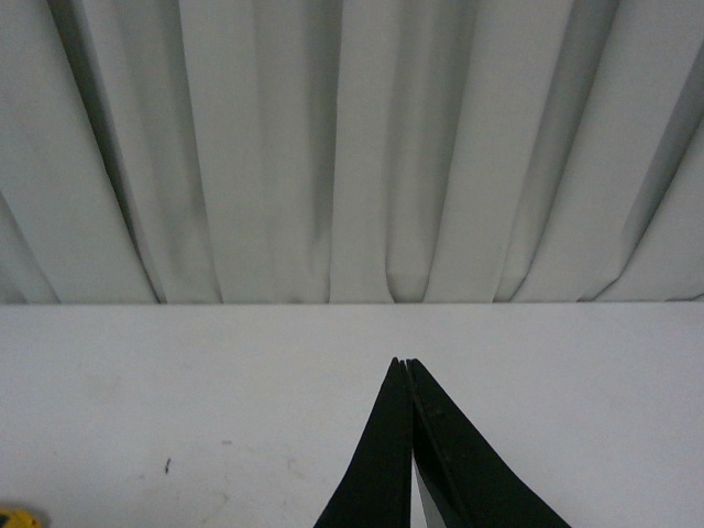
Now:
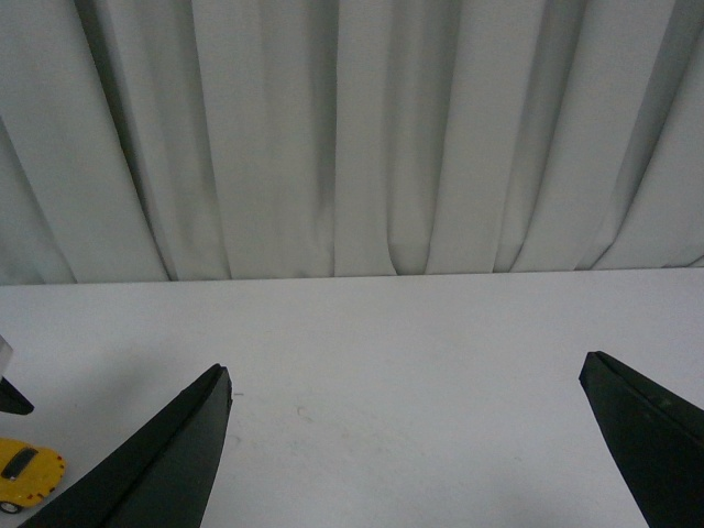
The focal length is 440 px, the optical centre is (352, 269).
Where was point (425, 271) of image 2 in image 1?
[423, 299]
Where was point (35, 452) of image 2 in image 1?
[7, 518]
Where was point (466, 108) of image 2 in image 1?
[476, 142]
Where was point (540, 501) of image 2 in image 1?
out of view
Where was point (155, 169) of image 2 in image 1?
[141, 194]
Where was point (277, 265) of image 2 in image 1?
[270, 290]
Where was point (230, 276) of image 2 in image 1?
[221, 300]
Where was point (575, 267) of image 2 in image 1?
[578, 299]
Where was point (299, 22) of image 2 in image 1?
[299, 46]
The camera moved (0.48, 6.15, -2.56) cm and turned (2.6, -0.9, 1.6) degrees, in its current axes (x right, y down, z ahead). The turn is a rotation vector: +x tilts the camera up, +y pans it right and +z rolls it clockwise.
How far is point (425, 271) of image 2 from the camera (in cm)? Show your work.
Same point in image 1: (423, 299)
Lens distortion: small
Corrected for the turn = (423, 299) rotated by (-2.6, 0.9, -1.6) degrees = (432, 317)
Shift in y = 317 − 271 = 46 px
Pixels from centre = 317 − 269 = 48 px
Depth = (focal length × move down − pixels from centre × move ahead) ÷ shift = (440 × 6.15 − 48 × (-2.56)) ÷ 46 = (2706 − (-122.88)) ÷ 46 = 2828.88 ÷ 46 = 61.5 cm
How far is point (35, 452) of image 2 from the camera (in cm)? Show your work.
Same point in image 1: (7, 518)
Lens distortion: small
Corrected for the turn = (7, 518) rotated by (-2.6, 0.9, -1.6) degrees = (16, 552)
Shift in y = 552 − 452 = 100 px
Pixels from centre = 552 − 269 = 283 px
Depth = (focal length × move down − pixels from centre × move ahead) ÷ shift = (440 × 6.15 − 283 × (-2.56)) ÷ 100 = (2706 − (-724.48)) ÷ 100 = 3430.48 ÷ 100 = 34.3 cm
